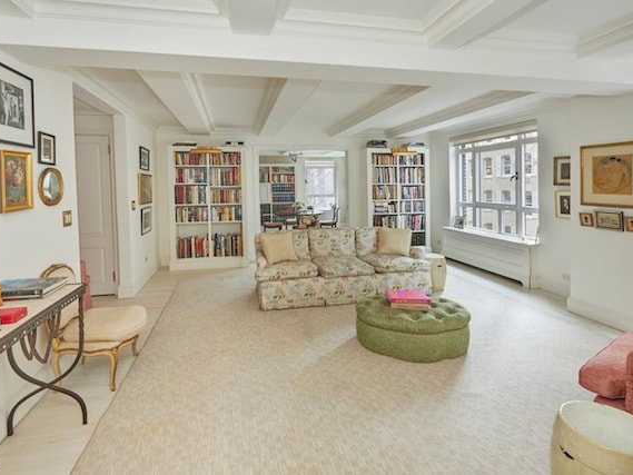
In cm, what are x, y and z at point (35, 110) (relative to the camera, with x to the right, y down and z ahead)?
(-198, -89, 276)

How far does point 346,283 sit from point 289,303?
2.41ft

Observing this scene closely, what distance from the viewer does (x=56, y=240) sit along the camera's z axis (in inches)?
120

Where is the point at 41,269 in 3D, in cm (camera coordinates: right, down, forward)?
(-197, 23, 282)

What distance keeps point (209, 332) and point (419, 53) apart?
3.12 m

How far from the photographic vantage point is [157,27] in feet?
8.36

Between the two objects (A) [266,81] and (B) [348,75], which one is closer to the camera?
(B) [348,75]

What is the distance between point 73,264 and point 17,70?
5.13 feet

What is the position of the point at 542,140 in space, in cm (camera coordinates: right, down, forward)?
(299, -128, 542)

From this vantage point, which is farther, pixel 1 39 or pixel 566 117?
pixel 566 117

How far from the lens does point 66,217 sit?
324cm

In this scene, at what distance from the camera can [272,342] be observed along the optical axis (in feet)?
12.3

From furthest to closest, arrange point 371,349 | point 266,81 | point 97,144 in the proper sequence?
point 97,144 > point 266,81 > point 371,349

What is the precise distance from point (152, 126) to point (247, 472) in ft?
20.7

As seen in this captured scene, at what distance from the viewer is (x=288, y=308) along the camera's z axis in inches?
187

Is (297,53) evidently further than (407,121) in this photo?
No

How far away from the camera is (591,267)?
14.3ft

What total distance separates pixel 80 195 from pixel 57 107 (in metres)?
2.39

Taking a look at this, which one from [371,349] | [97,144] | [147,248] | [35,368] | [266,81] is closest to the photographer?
[35,368]

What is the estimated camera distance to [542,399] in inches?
106

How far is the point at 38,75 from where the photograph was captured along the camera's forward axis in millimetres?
2839

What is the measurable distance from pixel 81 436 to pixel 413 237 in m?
6.85

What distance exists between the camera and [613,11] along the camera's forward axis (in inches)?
109
